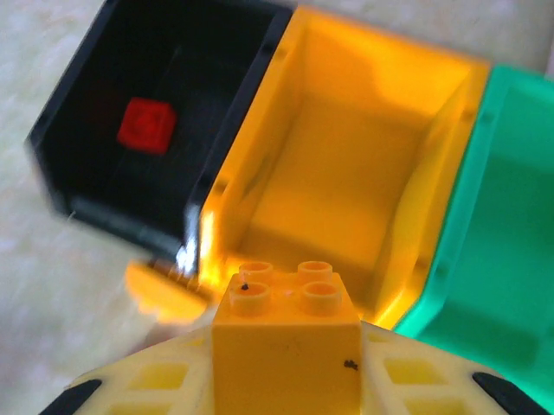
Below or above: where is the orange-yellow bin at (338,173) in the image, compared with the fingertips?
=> above
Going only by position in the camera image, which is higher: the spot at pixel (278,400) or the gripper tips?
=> the gripper tips
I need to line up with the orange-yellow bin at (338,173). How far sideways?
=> right: 1.7 inches
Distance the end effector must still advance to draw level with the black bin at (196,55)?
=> around 9.8 inches
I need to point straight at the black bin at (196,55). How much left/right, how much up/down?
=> left: 2.9 inches and up: 2.8 inches
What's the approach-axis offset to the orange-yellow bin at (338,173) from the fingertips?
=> around 7.1 inches
